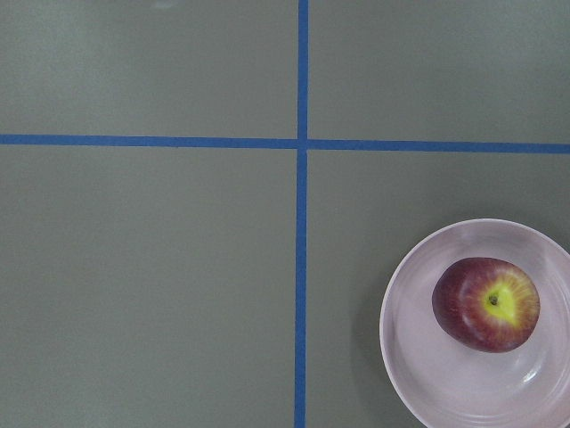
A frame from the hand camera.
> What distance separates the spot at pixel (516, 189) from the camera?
Looks like 406mm.
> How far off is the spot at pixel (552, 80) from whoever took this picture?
Approximately 417mm.
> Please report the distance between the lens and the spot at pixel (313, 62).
Maybe 417mm.
